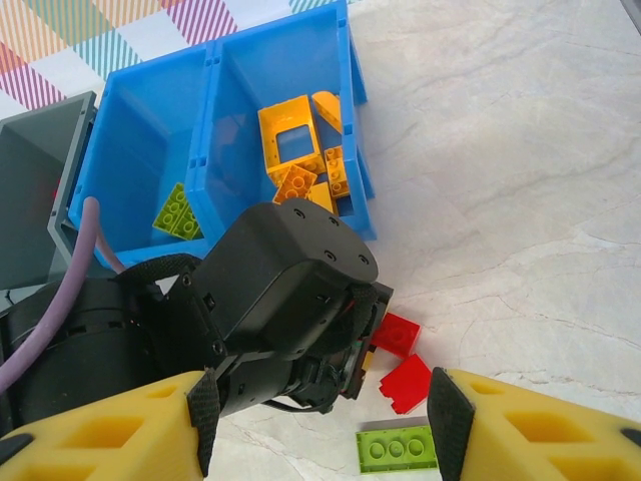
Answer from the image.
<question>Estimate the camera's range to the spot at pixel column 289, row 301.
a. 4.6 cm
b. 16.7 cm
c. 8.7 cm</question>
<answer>b.</answer>
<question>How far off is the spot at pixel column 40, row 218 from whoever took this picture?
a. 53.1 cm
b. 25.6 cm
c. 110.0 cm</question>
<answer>a.</answer>
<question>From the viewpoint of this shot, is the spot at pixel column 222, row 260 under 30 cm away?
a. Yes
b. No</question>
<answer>a.</answer>
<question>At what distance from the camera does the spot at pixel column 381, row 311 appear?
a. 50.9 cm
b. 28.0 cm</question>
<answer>b.</answer>
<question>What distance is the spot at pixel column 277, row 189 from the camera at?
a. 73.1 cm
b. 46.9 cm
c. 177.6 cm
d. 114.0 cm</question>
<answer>b.</answer>
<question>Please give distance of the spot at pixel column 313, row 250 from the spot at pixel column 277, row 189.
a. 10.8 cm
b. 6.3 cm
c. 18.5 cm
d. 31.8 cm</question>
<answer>d.</answer>
